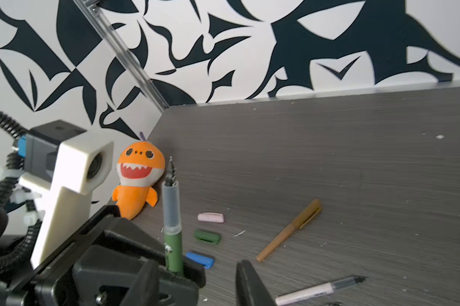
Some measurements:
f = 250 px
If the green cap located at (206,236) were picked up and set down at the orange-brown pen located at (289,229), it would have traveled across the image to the right.
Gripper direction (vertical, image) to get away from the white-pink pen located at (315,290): up.
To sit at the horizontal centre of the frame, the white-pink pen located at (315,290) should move left.
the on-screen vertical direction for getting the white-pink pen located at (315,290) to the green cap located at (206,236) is up
